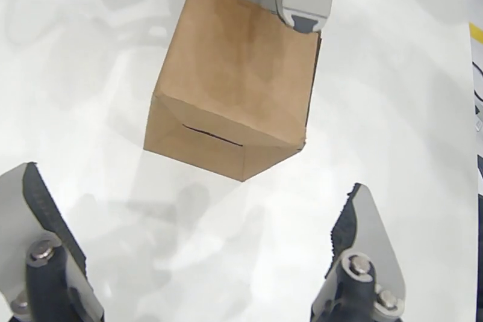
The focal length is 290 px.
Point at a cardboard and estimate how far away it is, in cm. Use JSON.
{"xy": [232, 91], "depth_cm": 14.1}
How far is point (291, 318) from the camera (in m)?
0.206
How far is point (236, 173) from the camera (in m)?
0.206
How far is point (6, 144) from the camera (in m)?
0.179
